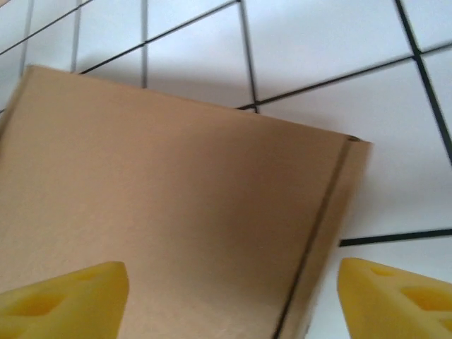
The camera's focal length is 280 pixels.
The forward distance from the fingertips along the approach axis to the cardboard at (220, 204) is 6.1cm.
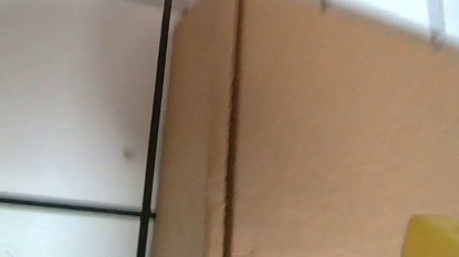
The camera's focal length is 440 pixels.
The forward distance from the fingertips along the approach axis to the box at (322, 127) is 7.7cm.
